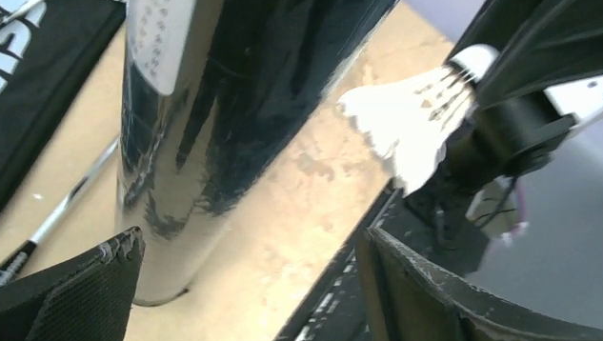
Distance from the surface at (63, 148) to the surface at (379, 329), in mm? ~337 mm.
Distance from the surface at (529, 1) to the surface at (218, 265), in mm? ~301 mm.
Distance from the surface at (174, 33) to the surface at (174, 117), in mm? ~30 mm.
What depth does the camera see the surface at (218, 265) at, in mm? ~368 mm.
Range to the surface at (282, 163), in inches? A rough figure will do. ~18 in.
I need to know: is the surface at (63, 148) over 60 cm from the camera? No.
